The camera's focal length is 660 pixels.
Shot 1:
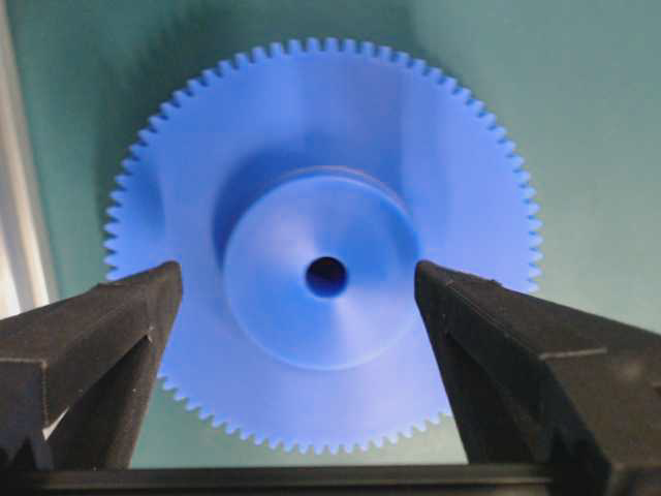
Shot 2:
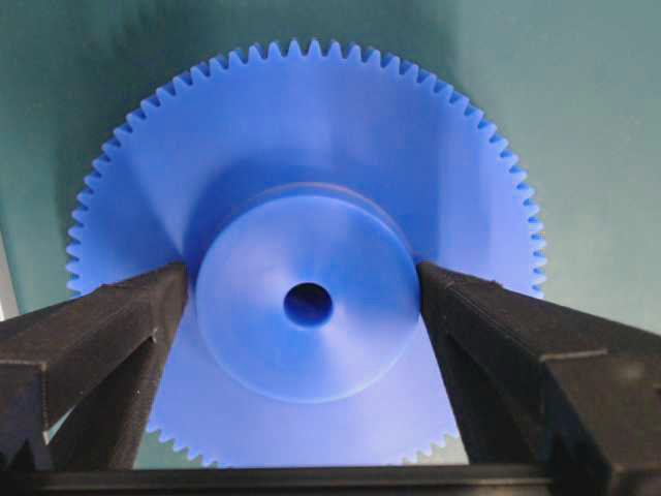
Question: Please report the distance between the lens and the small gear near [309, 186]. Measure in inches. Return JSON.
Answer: {"answer_in": 6.4}

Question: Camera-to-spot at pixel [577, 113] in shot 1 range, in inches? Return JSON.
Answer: {"answer_in": 7.6}

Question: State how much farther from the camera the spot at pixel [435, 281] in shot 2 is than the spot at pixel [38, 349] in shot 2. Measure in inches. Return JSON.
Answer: {"answer_in": 1.6}

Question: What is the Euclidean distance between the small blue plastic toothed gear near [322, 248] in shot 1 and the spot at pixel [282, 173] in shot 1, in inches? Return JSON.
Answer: {"answer_in": 0.9}

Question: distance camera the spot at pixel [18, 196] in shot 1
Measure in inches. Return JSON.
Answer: {"answer_in": 7.2}

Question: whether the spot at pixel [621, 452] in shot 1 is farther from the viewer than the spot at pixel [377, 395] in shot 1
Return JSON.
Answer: {"answer": false}

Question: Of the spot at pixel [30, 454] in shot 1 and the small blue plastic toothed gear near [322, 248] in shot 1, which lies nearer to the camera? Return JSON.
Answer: {"answer": "spot at pixel [30, 454] in shot 1"}

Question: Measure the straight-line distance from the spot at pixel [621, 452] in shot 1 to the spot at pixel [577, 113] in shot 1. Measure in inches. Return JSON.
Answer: {"answer_in": 5.4}

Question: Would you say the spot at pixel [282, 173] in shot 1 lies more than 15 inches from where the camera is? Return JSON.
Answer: {"answer": false}

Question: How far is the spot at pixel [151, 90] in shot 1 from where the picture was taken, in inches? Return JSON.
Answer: {"answer_in": 7.3}

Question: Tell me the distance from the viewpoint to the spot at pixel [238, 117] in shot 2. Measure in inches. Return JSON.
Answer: {"answer_in": 6.2}

